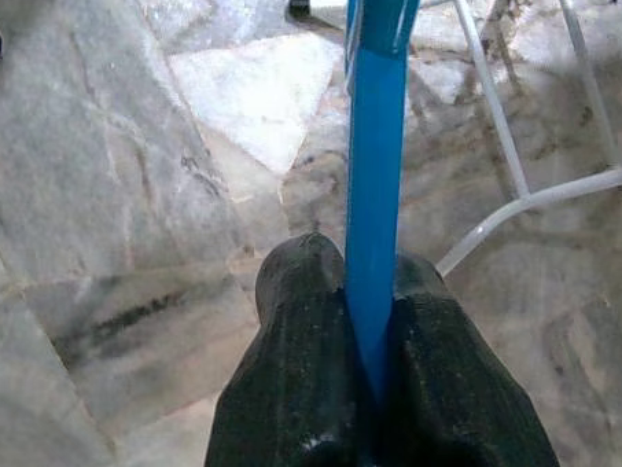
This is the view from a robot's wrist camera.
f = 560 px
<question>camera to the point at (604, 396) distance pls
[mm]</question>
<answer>About 1108 mm from the camera.</answer>
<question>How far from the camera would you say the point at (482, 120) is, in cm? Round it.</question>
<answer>Depth: 100 cm.</answer>
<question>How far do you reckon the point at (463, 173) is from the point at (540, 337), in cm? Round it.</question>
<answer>Around 34 cm, point to point.</answer>
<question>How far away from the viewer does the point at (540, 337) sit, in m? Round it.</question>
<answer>1.04 m, roughly.</answer>
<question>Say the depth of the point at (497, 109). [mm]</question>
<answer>The point at (497, 109) sits about 821 mm away.</answer>
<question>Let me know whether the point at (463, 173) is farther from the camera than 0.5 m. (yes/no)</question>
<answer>Yes.</answer>
